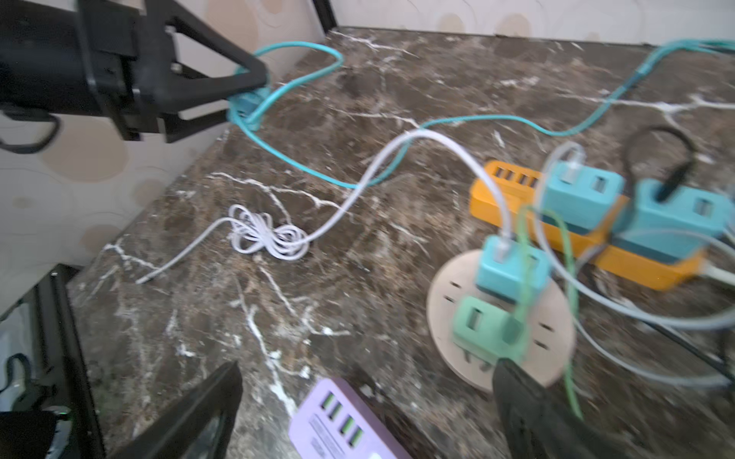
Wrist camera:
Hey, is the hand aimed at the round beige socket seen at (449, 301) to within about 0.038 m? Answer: nope
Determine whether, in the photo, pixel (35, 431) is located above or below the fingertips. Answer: below
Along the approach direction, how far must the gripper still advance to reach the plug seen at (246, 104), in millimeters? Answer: about 162 mm
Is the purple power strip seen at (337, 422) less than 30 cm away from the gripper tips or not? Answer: yep
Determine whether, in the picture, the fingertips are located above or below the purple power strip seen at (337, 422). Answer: above
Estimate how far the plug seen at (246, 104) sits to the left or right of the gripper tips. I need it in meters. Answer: left: 0.094 m
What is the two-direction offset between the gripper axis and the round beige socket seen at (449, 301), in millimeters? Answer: right: 69 mm, down: 58 mm
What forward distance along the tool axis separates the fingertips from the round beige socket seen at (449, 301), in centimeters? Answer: about 9.9 cm
